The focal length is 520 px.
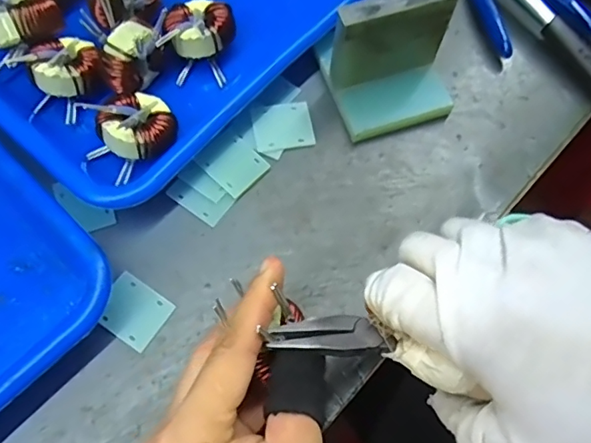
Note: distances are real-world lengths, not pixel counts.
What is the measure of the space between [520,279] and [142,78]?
0.765 feet

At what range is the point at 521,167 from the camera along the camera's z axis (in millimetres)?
309

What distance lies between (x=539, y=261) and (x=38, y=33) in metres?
0.286

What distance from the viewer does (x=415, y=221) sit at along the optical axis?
0.961 ft

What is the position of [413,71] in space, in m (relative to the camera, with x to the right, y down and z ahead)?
(0.072, -0.092, 0.317)

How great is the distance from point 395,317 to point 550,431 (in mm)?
64

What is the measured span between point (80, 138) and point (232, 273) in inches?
4.73

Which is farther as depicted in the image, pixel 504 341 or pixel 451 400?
pixel 451 400

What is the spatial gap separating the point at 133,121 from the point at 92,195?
4.5 cm

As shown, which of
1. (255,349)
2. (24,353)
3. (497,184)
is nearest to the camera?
(255,349)

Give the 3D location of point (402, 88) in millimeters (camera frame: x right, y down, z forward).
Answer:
(65, -81, 315)

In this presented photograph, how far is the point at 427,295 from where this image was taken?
19.8 cm

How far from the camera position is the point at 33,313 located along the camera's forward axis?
264 mm

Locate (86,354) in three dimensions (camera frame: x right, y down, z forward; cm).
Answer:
(-10.6, 6.7, 26.3)

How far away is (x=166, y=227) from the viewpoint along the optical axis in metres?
0.289

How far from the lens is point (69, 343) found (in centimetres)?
23.9

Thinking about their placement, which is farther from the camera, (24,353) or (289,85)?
(289,85)

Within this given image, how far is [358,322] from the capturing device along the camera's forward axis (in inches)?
8.44

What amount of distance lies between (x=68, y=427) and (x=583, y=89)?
0.351 metres

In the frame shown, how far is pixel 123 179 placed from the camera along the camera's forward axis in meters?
0.284

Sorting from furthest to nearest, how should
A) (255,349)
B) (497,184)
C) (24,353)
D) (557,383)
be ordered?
(497,184) → (24,353) → (255,349) → (557,383)

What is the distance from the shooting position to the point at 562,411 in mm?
173
